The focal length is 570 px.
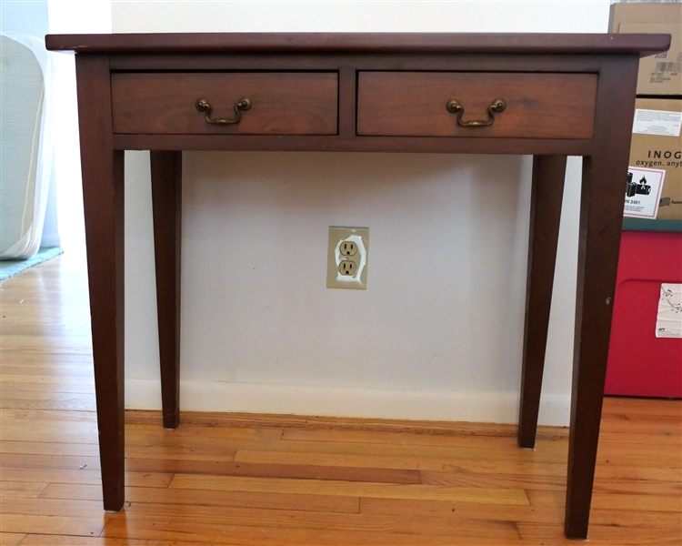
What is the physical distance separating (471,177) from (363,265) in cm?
29

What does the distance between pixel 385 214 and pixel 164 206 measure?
446 mm

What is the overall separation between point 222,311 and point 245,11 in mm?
618

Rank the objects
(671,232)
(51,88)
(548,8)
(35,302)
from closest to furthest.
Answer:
(548,8) < (671,232) < (35,302) < (51,88)

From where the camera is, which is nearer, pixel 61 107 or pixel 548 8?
pixel 548 8

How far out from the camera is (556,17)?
3.59 ft

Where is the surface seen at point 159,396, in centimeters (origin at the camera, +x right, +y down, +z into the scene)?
(-40, 27, 128)

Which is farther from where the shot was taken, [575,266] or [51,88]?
[51,88]

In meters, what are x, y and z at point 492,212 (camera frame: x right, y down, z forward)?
(0.31, -0.12, 1.18)

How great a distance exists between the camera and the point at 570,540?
893 millimetres

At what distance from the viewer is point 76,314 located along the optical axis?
6.54ft

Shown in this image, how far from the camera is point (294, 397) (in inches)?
50.1

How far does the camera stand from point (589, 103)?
764 millimetres

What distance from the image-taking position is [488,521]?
3.05 feet

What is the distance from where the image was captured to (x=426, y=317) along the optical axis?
124 centimetres

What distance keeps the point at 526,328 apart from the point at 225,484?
0.65 metres

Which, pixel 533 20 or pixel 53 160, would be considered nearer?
pixel 533 20

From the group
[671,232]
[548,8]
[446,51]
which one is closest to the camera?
[446,51]

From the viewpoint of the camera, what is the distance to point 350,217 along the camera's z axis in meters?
1.21

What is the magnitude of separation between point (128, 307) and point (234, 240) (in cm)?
28

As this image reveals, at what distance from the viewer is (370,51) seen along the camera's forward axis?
0.77 metres

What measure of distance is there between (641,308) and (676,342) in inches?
4.8

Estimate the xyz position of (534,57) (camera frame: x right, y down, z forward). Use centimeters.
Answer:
(26, -29, 76)
